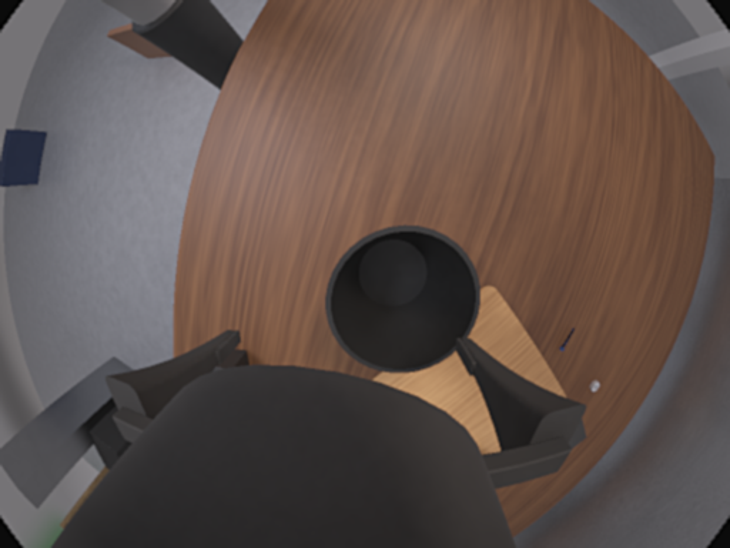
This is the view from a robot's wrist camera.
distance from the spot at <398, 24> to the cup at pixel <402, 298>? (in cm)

24.5 centimetres

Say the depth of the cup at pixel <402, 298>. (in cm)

22.1 centimetres

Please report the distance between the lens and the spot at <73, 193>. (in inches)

40.7 inches

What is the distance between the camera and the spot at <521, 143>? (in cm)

19.2 centimetres

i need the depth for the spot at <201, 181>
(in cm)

20.2 centimetres

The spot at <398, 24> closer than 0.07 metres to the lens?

no

